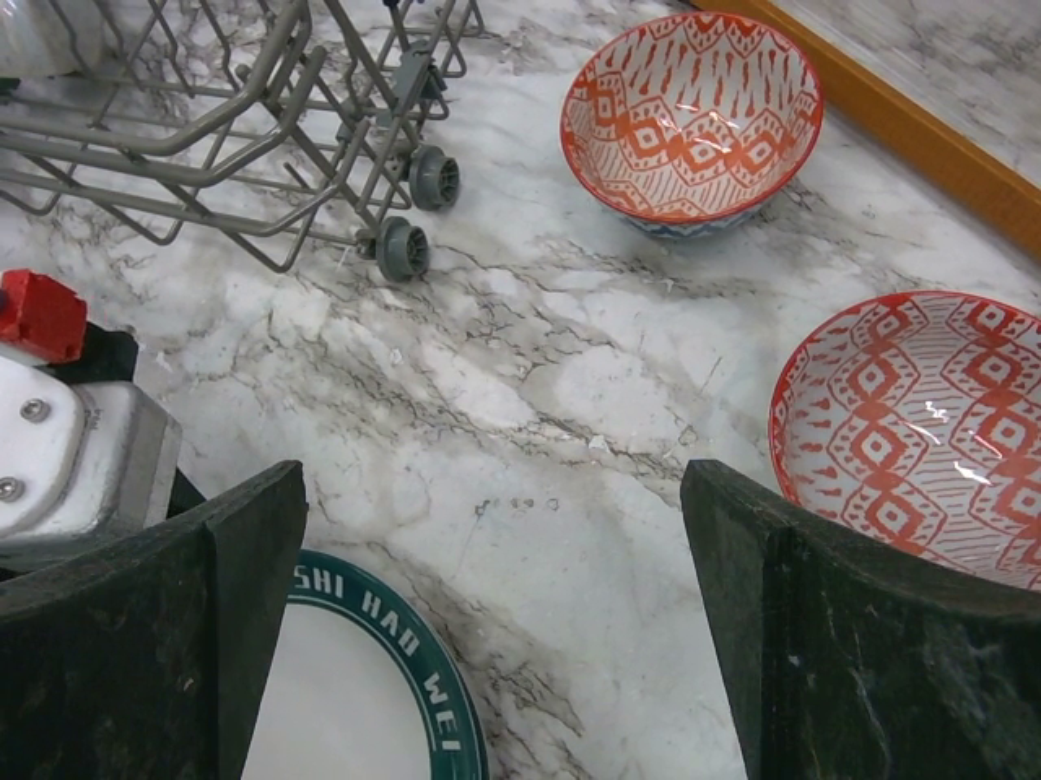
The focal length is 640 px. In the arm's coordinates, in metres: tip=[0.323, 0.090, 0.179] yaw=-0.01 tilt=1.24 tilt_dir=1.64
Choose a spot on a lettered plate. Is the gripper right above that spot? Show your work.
Lettered plate: at (366, 697)
Where the gripper would land: (584, 548)
Gap right in the picture ≈ -0.102 m
Gap up in the picture ≈ -0.066 m
Picture right, in the arm's axes = (cos(yaw), sin(yaw)) = (cos(-0.01), sin(-0.01)) = (1.000, -0.010)
Picture up, in the arm's axes = (-sin(yaw), cos(yaw)) = (0.010, 1.000)
Move = gap right * picture right + gap up * picture up = -0.102 * (1.000, -0.010) + (-0.066) * (0.010, 1.000) = (-0.103, -0.065) m
Goal = tip + move = (0.323, 0.090) + (-0.103, -0.065) = (0.220, 0.025) m
Length of the move = sqrt((-0.103)^2 + (-0.065)^2) = 0.122 m
Lined up (within 0.02 m)? 0.122 >= 0.02, so no
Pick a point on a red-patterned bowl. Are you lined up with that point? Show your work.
Red-patterned bowl: at (692, 117)
Where the gripper would land: (584, 548)
Gap right in the picture ≈ 0.070 m
Gap up in the picture ≈ 0.220 m
Picture right, in the arm's axes = (cos(yaw), sin(yaw)) = (cos(-0.01), sin(-0.01)) = (1.000, -0.010)
Picture up, in the arm's axes = (-sin(yaw), cos(yaw)) = (0.010, 1.000)
Move = gap right * picture right + gap up * picture up = 0.070 * (1.000, -0.010) + 0.220 * (0.010, 1.000) = (0.072, 0.219) m
Goal = tip + move = (0.323, 0.090) + (0.072, 0.219) = (0.395, 0.309) m
Length of the move = sqrt(0.072^2 + 0.219^2) = 0.231 m
Lined up (within 0.02 m)? 0.231 >= 0.02, so no
